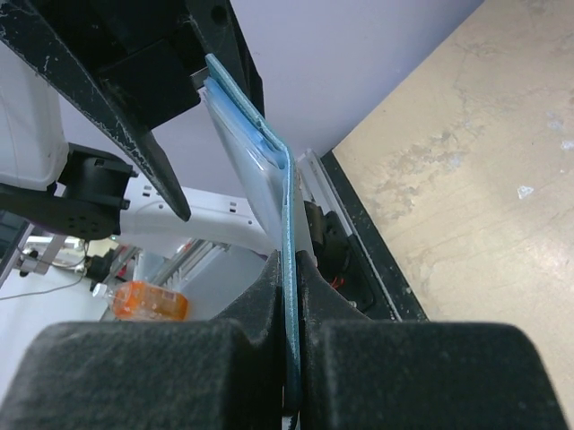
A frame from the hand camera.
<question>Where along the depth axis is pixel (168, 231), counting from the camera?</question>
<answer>440mm</answer>
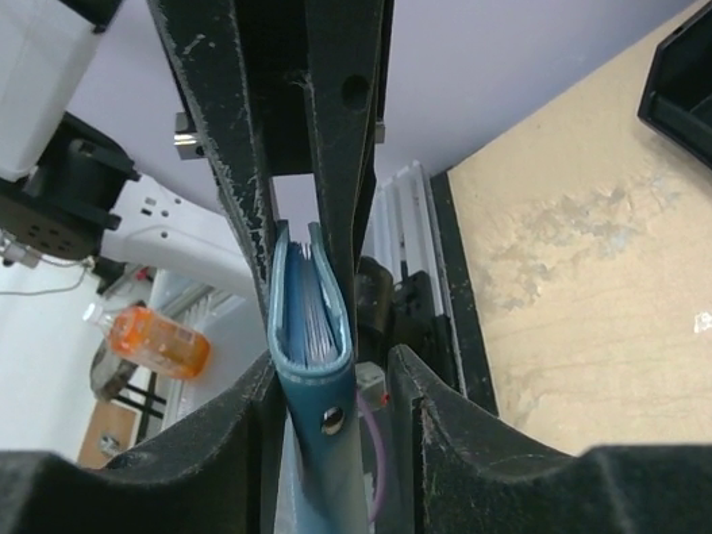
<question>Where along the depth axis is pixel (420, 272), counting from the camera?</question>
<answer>635mm</answer>
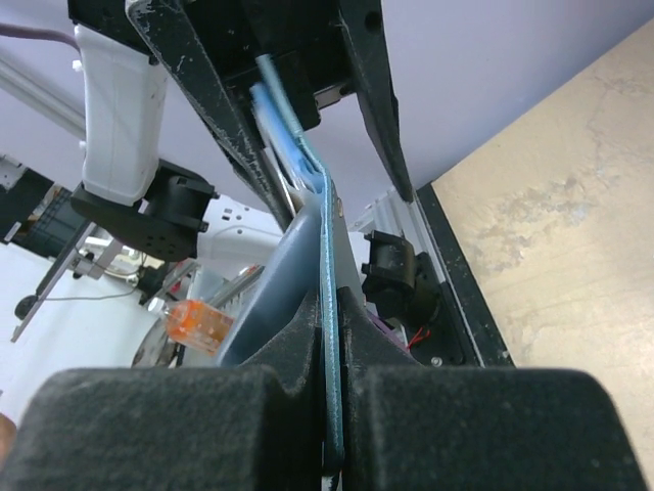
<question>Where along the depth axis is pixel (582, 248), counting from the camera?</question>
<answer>464mm</answer>
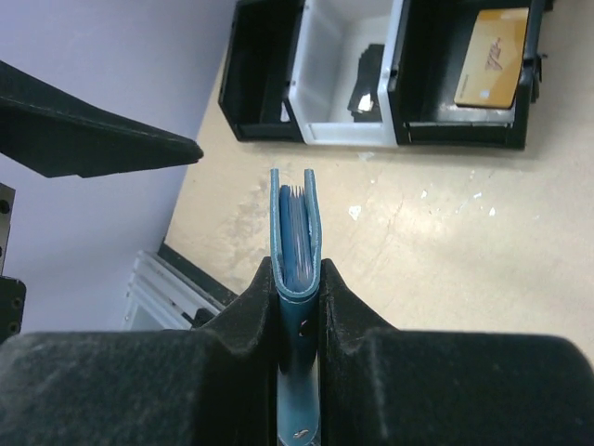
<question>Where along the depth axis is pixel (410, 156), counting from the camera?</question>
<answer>413mm</answer>
